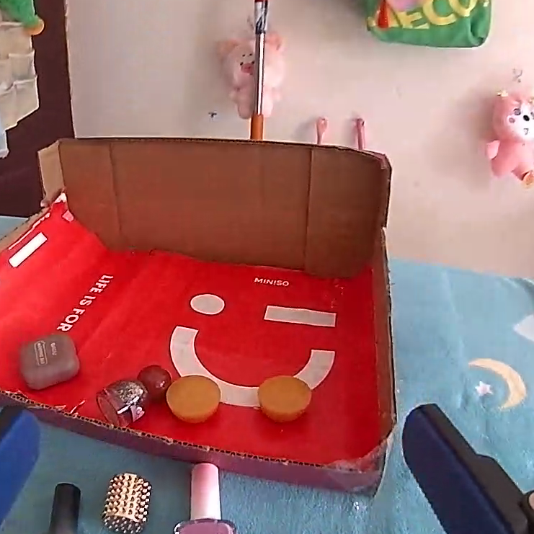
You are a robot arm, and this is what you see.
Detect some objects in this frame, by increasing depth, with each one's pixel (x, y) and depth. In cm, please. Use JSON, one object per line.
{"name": "dark red ball", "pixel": [156, 380], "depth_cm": 30.4}
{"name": "pink plush toy", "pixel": [238, 55], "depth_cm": 110.2}

